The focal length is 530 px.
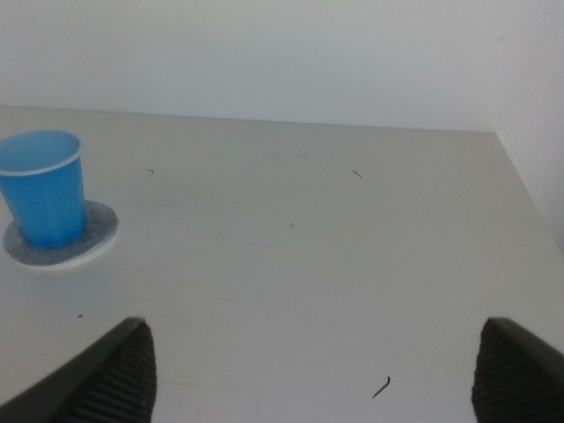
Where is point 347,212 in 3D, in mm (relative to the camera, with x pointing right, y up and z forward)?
(59, -1, 483)

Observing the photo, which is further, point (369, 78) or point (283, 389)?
point (369, 78)

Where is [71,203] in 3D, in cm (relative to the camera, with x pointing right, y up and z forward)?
(-16.3, 0.6, 41.2)

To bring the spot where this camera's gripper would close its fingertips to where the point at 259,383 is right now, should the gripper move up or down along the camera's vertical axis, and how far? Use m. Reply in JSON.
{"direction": "down", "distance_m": 0.072}

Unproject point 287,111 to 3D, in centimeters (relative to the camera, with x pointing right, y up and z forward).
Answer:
(0.6, 12.1, 63.8)

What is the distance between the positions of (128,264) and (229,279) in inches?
3.23

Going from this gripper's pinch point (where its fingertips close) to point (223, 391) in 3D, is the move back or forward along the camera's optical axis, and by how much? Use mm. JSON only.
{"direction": "forward", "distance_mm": 199}

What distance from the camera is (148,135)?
60.8cm

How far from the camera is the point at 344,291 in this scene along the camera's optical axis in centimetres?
39.4

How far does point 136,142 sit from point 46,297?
25.1 cm

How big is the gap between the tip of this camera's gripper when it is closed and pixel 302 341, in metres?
0.240

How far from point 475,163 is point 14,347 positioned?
18.04 inches

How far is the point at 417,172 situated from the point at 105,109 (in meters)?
0.384

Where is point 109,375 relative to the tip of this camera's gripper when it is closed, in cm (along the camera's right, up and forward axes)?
(-3.7, 0.5, -2.8)

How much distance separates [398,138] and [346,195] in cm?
14.8

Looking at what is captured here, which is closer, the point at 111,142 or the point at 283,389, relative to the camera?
the point at 283,389

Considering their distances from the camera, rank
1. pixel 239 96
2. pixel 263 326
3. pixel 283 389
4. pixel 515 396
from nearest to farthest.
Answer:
pixel 515 396, pixel 283 389, pixel 263 326, pixel 239 96

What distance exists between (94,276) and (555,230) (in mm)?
585

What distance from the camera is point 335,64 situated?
1.970 feet

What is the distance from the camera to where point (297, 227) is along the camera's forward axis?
462 mm

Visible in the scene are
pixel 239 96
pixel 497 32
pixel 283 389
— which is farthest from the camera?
pixel 239 96

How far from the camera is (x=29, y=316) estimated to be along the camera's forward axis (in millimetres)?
369

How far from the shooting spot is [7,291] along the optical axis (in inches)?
15.33

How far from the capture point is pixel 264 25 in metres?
0.583

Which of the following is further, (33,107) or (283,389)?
(33,107)

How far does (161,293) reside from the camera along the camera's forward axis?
390 mm

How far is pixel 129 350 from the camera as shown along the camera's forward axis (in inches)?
3.93
